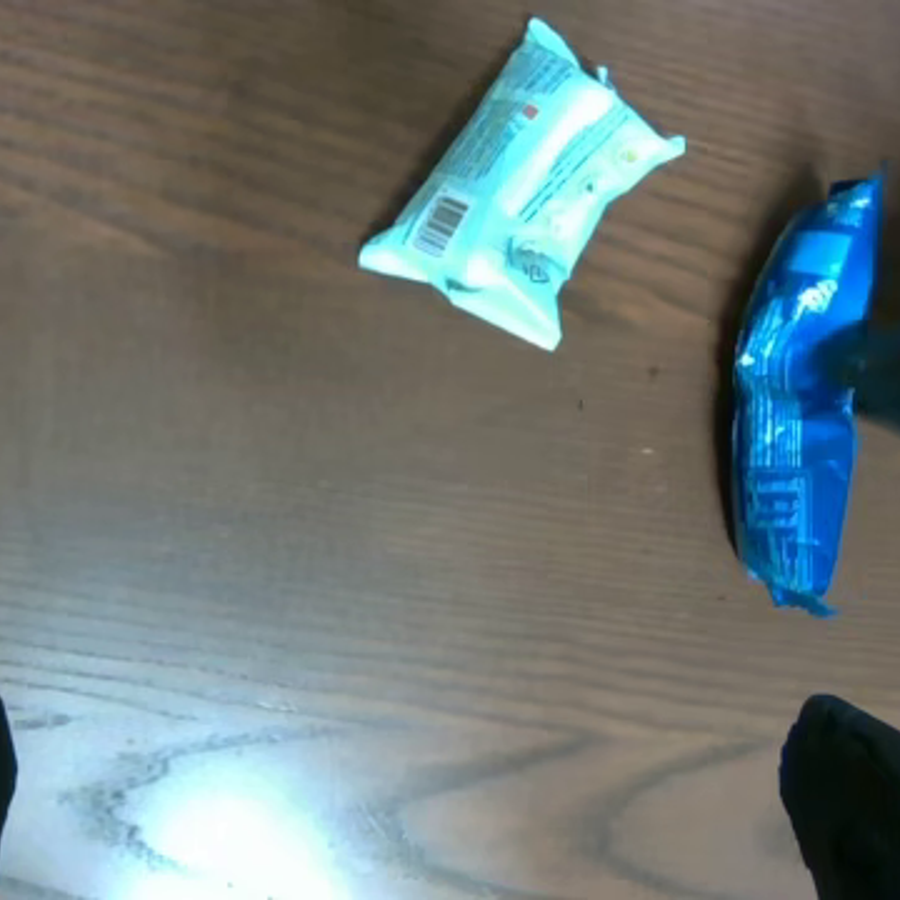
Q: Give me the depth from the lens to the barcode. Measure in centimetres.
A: 31.1
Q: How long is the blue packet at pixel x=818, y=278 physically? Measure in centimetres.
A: 17.3
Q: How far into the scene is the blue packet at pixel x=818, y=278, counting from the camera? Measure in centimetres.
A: 33.7
